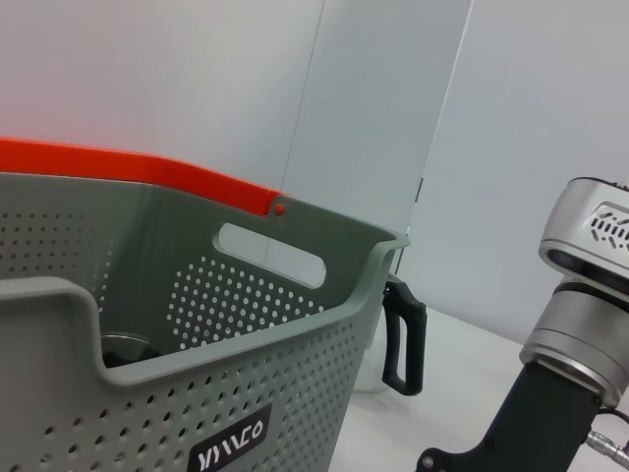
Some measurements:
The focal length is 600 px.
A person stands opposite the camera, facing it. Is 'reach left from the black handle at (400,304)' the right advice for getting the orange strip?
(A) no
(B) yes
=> A
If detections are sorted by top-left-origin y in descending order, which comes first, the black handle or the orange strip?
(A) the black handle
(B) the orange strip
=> A
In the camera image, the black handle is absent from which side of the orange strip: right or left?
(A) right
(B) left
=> B
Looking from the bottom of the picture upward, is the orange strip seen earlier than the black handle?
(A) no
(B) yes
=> A
